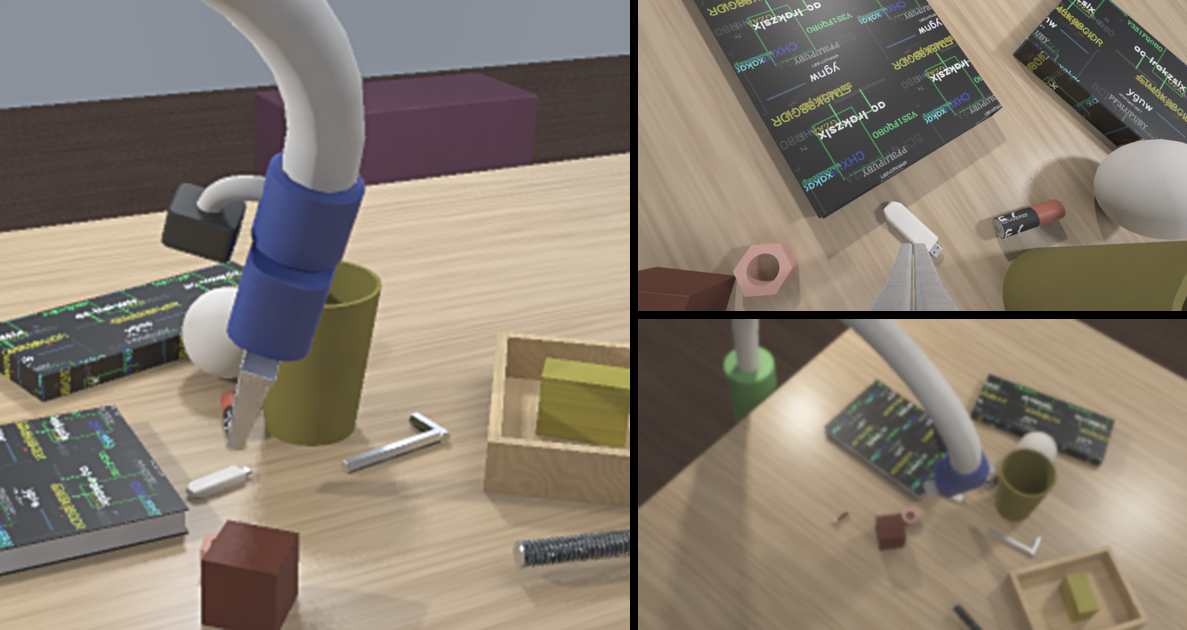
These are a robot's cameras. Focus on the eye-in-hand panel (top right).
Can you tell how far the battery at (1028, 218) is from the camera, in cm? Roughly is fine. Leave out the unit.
17
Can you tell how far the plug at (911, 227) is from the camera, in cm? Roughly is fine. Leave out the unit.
16
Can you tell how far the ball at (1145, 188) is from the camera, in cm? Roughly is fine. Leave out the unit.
15
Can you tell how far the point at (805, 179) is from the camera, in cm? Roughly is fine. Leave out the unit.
15
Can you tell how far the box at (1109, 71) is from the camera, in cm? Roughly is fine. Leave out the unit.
21
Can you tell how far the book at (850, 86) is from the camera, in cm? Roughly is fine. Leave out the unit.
17
